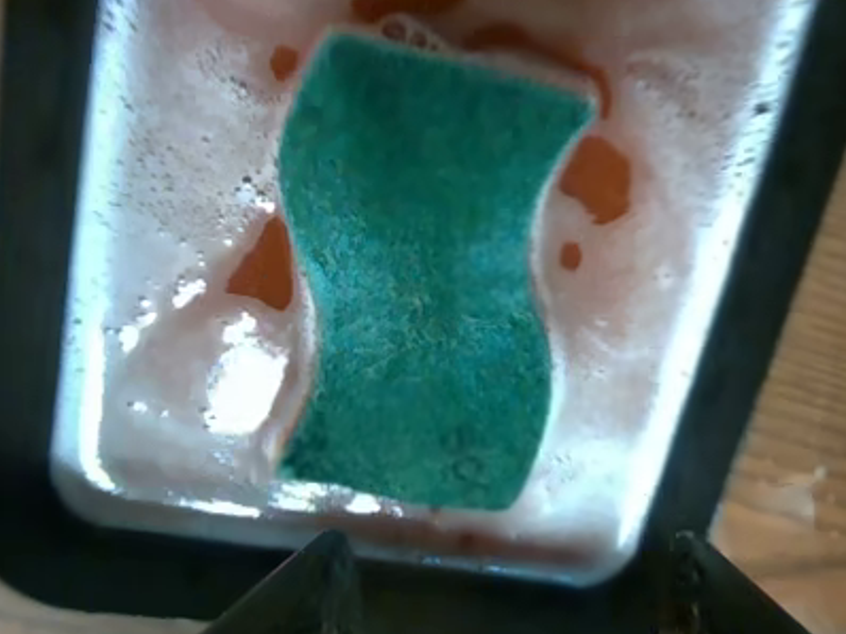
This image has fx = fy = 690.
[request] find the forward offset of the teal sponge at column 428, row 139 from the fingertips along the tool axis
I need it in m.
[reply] 0.099 m
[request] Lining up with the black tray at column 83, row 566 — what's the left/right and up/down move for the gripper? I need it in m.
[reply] Left: 0.111 m, down: 0.064 m
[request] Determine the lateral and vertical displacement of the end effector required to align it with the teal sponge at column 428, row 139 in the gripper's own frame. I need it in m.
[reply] Left: 0.020 m, up: 0.038 m
